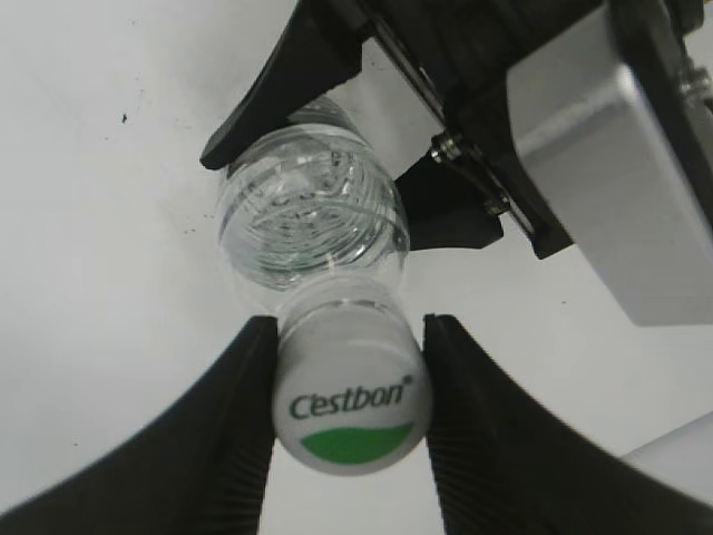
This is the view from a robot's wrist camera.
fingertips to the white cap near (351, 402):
2 cm
